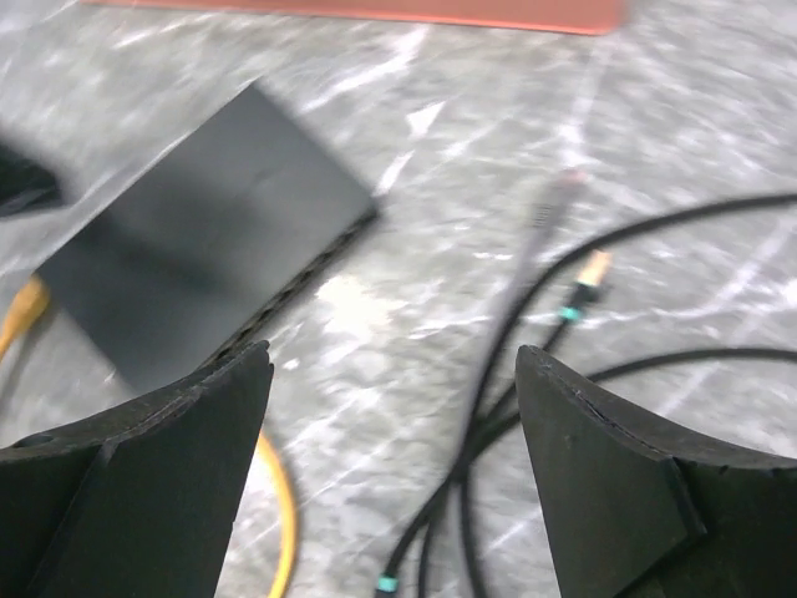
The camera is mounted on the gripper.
[request] Which way should I jog the tool to line it up with the yellow plug at pixel (31,302), left or right?
A: left B: right
[reply] A
[request] Along the approach direction, how far is the yellow plug at pixel (31,302) past the fingertips?
A: 16.0cm B: 8.2cm
[reply] B
